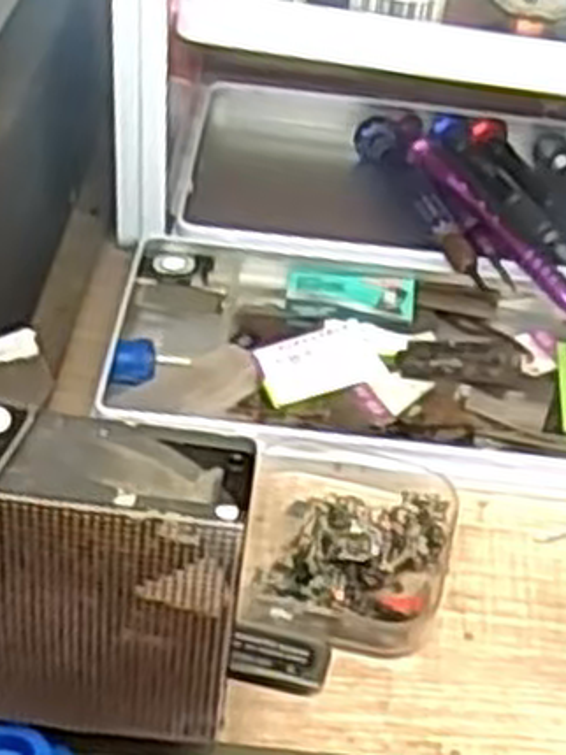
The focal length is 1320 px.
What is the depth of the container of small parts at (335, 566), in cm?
37.9
